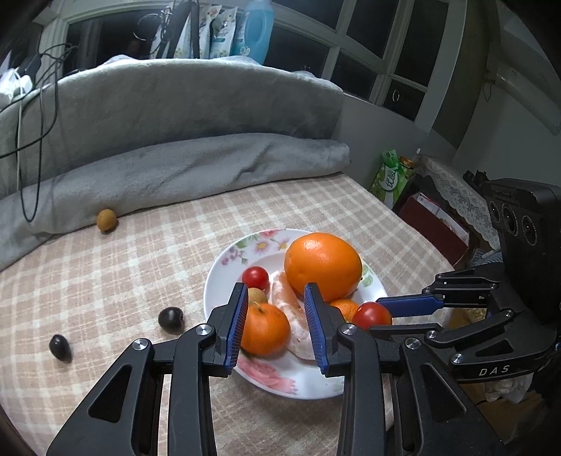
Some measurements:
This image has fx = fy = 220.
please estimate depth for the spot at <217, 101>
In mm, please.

273 millimeters, roughly.

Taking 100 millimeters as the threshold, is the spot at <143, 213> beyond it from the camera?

Yep

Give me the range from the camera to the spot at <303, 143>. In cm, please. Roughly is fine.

Around 40 centimeters.

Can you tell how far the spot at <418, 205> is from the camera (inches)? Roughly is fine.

Approximately 26 inches.

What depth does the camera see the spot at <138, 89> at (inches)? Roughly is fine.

Estimated at 7 inches.

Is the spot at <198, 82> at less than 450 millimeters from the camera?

Yep

